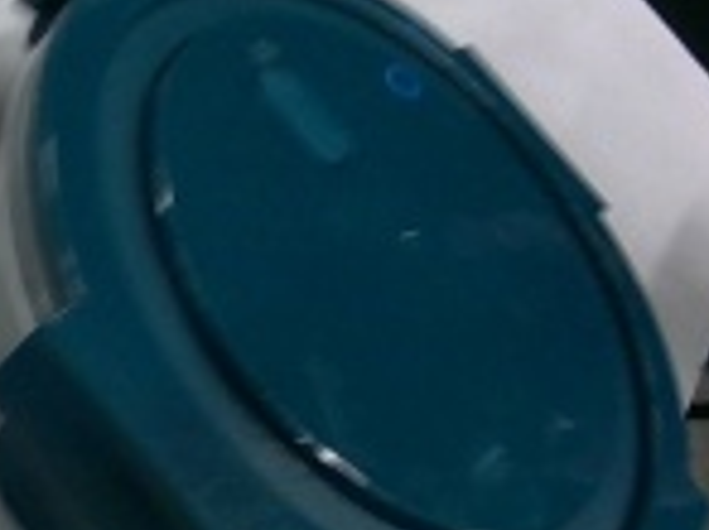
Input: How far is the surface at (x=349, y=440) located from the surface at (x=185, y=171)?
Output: 4.8 centimeters
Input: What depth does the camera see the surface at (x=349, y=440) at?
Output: 15.7 centimeters
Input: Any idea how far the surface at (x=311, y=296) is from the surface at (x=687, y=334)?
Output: 27.0 centimeters
